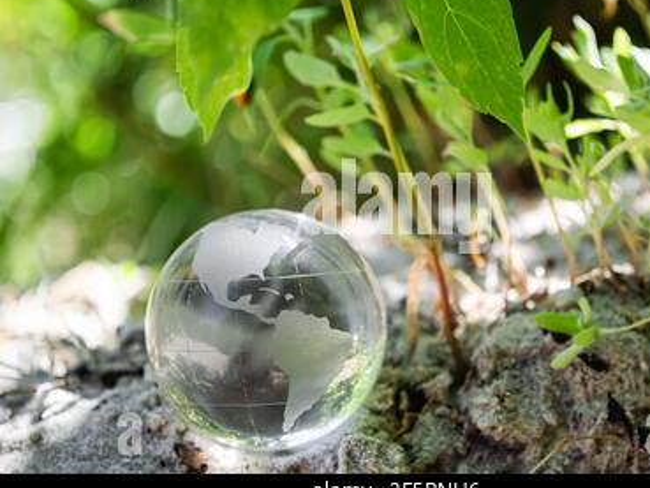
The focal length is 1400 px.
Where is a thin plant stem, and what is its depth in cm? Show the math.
Pixel: (553, 214)
Opposite edges: (527, 133), (575, 284)
Size in pixels = sqrt((575 - 527)^2 + (284 - 133)^2) = 158 px
Physical size ≈ 4.8 cm
Depth = focal length * physical size / size in pixels = 1400 * 4.8 / 158 = 42.5 cm
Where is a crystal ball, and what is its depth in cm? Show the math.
Pixel: (266, 330)
Opposite edges: (251, 212), (279, 451)
Size in pixels = sqrt((279 - 251)^2 + (451 - 212)^2) = 241 px
Physical size ≈ 6.3 cm
Depth = focal length * physical size / size in pixels = 1400 * 6.3 / 241 = 36.6 cm
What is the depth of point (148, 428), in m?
0.41
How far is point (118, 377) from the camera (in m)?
0.45
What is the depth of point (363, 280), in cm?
38.3
